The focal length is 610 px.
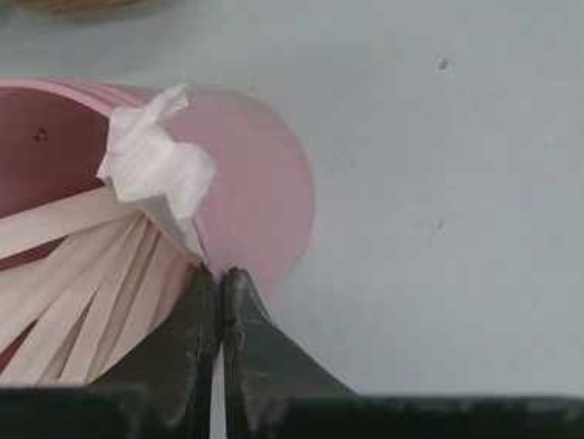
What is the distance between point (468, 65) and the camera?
0.26 metres

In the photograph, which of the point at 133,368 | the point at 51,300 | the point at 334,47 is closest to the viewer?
the point at 133,368

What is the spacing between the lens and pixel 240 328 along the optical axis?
10.4cm

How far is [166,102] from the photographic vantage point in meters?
0.13

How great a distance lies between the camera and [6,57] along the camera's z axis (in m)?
0.32

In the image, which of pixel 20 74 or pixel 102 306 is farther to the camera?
pixel 20 74

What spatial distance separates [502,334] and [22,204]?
209mm

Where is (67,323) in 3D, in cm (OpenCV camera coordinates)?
(-6.2, 2.9, 16.0)

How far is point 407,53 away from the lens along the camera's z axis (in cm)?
26.8

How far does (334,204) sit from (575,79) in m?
0.11

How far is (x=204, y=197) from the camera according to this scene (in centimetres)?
13.9

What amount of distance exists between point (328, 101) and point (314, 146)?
0.070 feet

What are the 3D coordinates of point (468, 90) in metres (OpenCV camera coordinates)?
(0.074, -0.055, 0.264)

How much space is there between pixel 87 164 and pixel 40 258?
0.05m

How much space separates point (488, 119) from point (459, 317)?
0.09 m

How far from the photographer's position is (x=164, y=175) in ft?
0.41

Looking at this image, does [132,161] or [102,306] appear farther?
[102,306]

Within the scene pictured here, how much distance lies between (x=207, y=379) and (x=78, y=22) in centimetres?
27.3

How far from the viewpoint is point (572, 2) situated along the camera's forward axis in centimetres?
25.0

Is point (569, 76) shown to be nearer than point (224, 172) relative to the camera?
No

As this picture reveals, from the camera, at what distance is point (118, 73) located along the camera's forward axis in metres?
0.30

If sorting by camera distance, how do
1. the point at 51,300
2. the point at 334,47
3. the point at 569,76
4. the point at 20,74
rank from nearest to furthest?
the point at 51,300 → the point at 569,76 → the point at 334,47 → the point at 20,74

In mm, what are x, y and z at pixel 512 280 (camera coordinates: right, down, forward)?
(95, 26, 273)
